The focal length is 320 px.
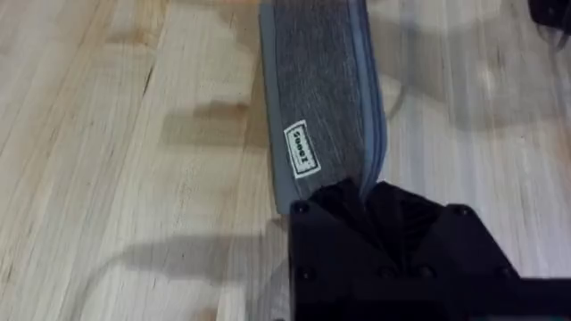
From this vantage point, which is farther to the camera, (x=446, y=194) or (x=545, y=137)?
(x=545, y=137)

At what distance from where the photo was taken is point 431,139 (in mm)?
294

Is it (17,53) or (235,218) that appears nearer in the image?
(235,218)

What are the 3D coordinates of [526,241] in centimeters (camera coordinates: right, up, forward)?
(20.5, -6.5, 27.2)

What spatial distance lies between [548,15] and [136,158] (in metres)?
0.44

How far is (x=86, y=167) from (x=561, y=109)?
17.23 inches

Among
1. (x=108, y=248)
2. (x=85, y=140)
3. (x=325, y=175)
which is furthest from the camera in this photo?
(x=85, y=140)

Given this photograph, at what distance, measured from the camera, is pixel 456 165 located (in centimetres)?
28.8

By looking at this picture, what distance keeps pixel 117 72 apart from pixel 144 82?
0.03 meters

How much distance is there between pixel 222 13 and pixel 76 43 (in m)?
0.13

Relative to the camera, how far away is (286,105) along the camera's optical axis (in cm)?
23.5

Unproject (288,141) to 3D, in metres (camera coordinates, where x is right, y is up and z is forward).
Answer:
(0.004, 0.016, 0.232)

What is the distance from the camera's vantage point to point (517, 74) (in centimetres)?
32.9

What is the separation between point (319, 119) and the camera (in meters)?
0.21

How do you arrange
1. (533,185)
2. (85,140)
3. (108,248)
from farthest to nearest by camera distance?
(533,185)
(85,140)
(108,248)

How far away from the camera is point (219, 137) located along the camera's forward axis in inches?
10.72

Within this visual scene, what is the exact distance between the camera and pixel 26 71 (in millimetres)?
272

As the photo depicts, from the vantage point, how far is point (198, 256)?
0.24 meters

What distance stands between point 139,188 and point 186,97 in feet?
0.28

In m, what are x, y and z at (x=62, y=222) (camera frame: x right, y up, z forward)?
(-0.162, -0.043, 0.238)

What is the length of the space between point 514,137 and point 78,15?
1.369ft

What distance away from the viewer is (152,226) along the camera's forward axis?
24.4 centimetres

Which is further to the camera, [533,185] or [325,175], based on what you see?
[533,185]
